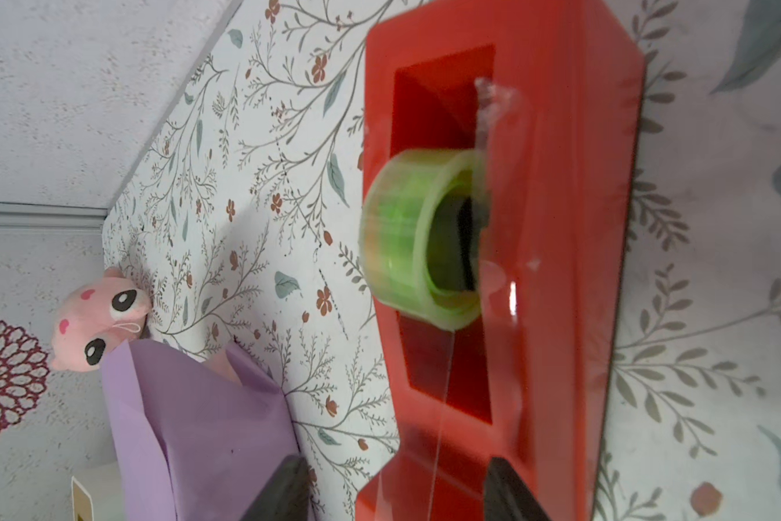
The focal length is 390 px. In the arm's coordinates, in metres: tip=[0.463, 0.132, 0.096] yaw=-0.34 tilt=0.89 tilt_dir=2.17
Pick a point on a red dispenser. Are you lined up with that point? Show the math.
Red dispenser: pixel (501, 388)
Where the gripper would land if it went straight down: (458, 441)
Gap right in the image ~ 0.018 m
Gap up in the image ~ 0.020 m
Image right, in the arm's axes = (cos(yaw), sin(yaw)) = (cos(-0.34), sin(-0.34)) = (0.943, -0.333)
Image up, in the arm's axes = (-sin(yaw), cos(yaw)) = (0.333, 0.943)
Move = gap right * image right + gap up * image up = 0.018 * (0.943, -0.333) + 0.020 * (0.333, 0.943) = (0.024, 0.013) m
Target = tip + move = (0.463, 0.132) + (0.024, 0.013) = (0.487, 0.145) m
Length of the move = sqrt(0.024**2 + 0.013**2) = 0.027 m
Lined up (within 0.02 m)? 0.027 >= 0.02, so no
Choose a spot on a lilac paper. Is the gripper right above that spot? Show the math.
Lilac paper: pixel (203, 436)
Where the gripper would land if it went straight down: (458, 441)
Gap right in the image ~ -0.173 m
Gap up in the image ~ -0.046 m
Image right, in the arm's axes = (cos(yaw), sin(yaw)) = (cos(-0.34), sin(-0.34)) = (0.943, -0.333)
Image up, in the arm's axes = (-sin(yaw), cos(yaw)) = (0.333, 0.943)
Move = gap right * image right + gap up * image up = -0.173 * (0.943, -0.333) + (-0.046) * (0.333, 0.943) = (-0.178, 0.014) m
Target = tip + move = (0.463, 0.132) + (-0.178, 0.014) = (0.285, 0.146) m
Length of the move = sqrt((-0.178)**2 + 0.014**2) = 0.179 m
Lined up (within 0.02 m)? 0.179 >= 0.02, so no
